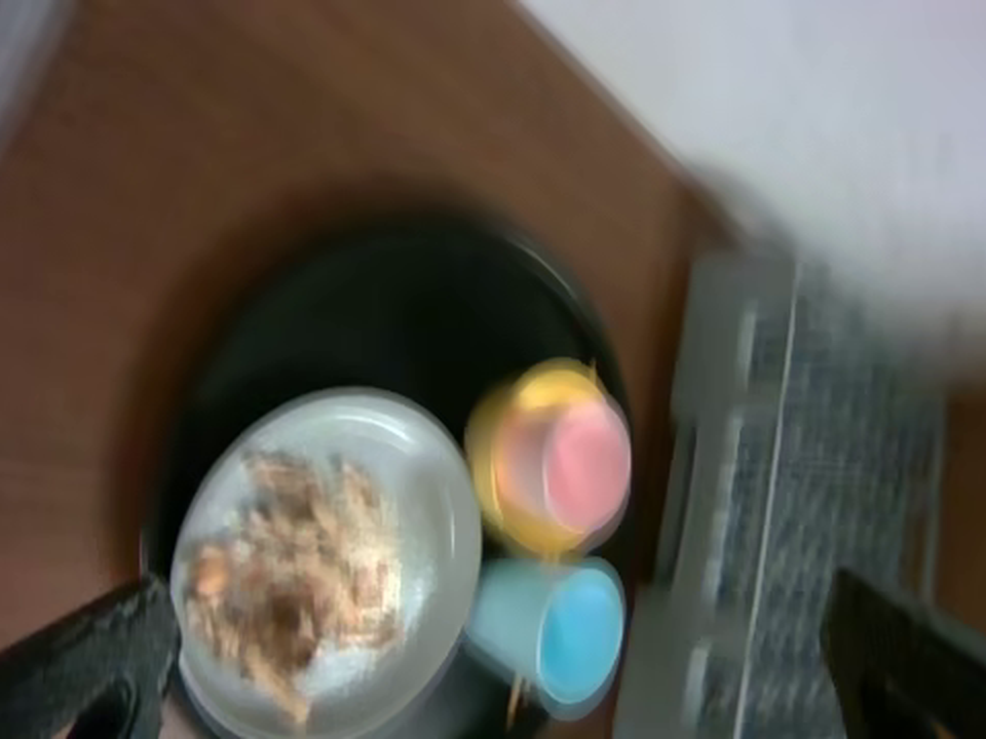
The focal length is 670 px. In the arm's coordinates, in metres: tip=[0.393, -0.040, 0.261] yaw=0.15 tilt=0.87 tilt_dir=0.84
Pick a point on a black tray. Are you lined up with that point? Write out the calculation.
Black tray: at (418, 306)
Spot straight below the gripper: (88, 464)
Gap right in the picture ≈ 0.175 m
Gap up in the picture ≈ 0.090 m
Picture right, in the arm's axes = (cos(yaw), sin(yaw)) = (cos(0.15), sin(0.15)) = (0.989, 0.149)
Picture up, in the arm's axes = (-sin(yaw), cos(yaw)) = (-0.149, 0.989)
Move = gap right · picture right + gap up · picture up = 0.175 · (0.989, 0.149) + 0.090 · (-0.149, 0.989) = (0.160, 0.115) m
Target = tip + move = (0.393, -0.040) + (0.160, 0.115) = (0.553, 0.075) m
Length of the move = √(0.160² + 0.115²) = 0.197 m
Lined up (within 0.02 m)? 0.197 ≥ 0.02, so no
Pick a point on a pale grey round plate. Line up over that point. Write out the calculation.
Pale grey round plate: at (368, 428)
Spot straight below the gripper: (88, 464)
Gap right in the picture ≈ 0.138 m
Gap up in the picture ≈ 0.015 m
Picture right, in the arm's axes = (cos(yaw), sin(yaw)) = (cos(0.15), sin(0.15)) = (0.989, 0.149)
Picture up, in the arm's axes = (-sin(yaw), cos(yaw)) = (-0.149, 0.989)
Move = gap right · picture right + gap up · picture up = 0.138 · (0.989, 0.149) + 0.015 · (-0.149, 0.989) = (0.134, 0.035) m
Target = tip + move = (0.393, -0.040) + (0.134, 0.035) = (0.527, -0.005) m
Length of the move = √(0.134² + 0.035²) = 0.138 m
Already lined up (within 0.02 m)? 0.138 ≥ 0.02, so no
